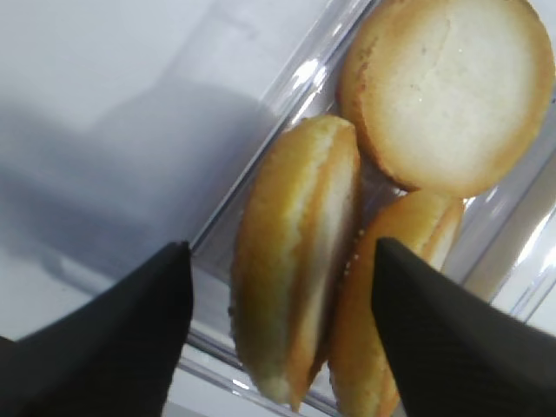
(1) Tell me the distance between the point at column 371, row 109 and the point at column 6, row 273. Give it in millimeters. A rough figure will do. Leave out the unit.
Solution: 157
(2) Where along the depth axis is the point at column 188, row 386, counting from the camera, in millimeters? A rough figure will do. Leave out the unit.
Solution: 199
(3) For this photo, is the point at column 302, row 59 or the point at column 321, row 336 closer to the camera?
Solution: point at column 321, row 336
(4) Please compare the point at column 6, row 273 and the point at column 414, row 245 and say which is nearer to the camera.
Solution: point at column 414, row 245
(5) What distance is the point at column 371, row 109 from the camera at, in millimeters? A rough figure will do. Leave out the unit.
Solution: 168
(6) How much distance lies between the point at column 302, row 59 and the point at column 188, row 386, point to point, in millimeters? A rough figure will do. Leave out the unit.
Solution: 156
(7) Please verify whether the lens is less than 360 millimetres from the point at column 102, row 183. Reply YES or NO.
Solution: YES.
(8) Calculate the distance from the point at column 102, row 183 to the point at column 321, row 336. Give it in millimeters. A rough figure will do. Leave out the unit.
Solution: 102
